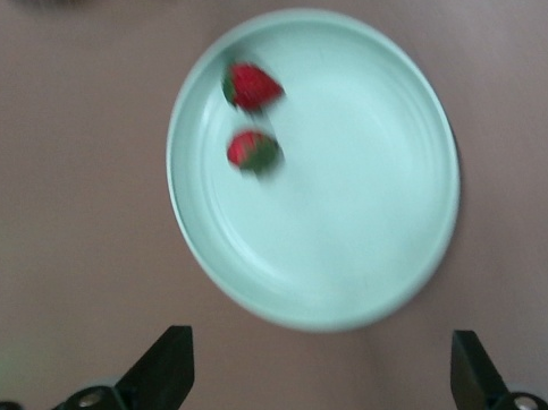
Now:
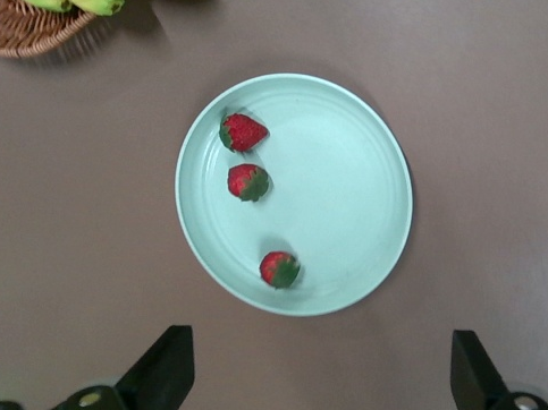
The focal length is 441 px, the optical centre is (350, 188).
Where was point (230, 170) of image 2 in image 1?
[233, 135]
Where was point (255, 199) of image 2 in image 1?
[261, 176]
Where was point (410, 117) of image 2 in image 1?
[465, 82]
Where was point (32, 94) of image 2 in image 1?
[32, 37]
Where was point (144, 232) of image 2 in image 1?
[137, 205]
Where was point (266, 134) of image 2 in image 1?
[278, 91]
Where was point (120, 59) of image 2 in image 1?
out of view
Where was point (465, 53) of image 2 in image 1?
out of view
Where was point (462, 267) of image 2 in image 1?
[518, 290]
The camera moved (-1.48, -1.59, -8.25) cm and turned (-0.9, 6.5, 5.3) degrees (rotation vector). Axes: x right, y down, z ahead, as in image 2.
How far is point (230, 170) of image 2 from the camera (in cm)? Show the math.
In image 1: (233, 135)
Lens distortion: small
With the camera's turn undone = (233, 135) rotated by (0.9, -6.5, -5.3) degrees = (172, 140)
Disparity in x = 172 - 230 = -58 px
Pixels from centre = 172 - 350 = -178 px
Depth = (focal length * move right - pixels from centre * move ahead) / disparity = (441 * (-1.48) - (-178) * (-8.25)) / (-58) = (-652.68 - 1468.5) / (-58) = -2121.18 / (-58) = 36.6 cm
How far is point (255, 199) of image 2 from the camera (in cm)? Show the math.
In image 1: (261, 176)
Lens distortion: small
With the camera's turn undone = (261, 176) rotated by (0.9, -6.5, -5.3) degrees = (206, 179)
Disparity in x = 206 - 255 = -49 px
Pixels from centre = 206 - 350 = -144 px
Depth = (focal length * move right - pixels from centre * move ahead) / disparity = (441 * (-1.48) - (-144) * (-8.25)) / (-49) = (-652.68 - 1188) / (-49) = -1840.68 / (-49) = 37.6 cm
